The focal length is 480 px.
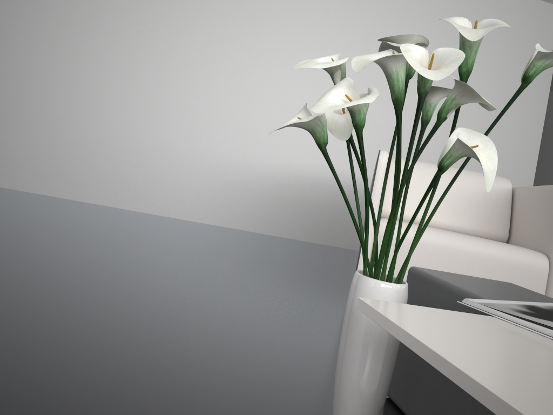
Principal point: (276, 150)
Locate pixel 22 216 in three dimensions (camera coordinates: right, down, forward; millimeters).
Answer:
(-1305, 339, 2442)

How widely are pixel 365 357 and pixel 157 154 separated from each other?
2914mm

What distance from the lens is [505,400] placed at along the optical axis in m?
0.40

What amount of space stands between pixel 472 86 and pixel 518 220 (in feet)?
7.06

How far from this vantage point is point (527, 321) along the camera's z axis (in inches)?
27.9

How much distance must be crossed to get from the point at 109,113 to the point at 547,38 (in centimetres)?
385

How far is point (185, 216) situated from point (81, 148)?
90 cm

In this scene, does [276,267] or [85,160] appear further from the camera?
[85,160]

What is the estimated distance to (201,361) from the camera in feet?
3.68

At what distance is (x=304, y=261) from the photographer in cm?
282

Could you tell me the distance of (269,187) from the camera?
12.3 ft

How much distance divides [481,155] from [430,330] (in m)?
0.31

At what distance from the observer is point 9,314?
1.17 meters

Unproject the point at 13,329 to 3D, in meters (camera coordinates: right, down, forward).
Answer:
(-0.60, 0.41, 1.09)

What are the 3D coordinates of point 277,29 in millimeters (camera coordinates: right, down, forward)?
(6, -955, 3772)

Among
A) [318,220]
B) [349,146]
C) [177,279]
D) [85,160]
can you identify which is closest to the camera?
[349,146]

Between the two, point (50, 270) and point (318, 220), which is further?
point (318, 220)

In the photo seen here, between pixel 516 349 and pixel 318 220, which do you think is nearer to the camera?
pixel 516 349

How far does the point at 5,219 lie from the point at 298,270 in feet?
4.82

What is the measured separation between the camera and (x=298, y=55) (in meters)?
3.81

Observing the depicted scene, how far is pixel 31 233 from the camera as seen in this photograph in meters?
2.10

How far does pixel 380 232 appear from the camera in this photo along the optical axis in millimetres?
1916

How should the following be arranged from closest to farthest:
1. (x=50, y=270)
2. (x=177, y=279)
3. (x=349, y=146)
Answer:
1. (x=349, y=146)
2. (x=50, y=270)
3. (x=177, y=279)
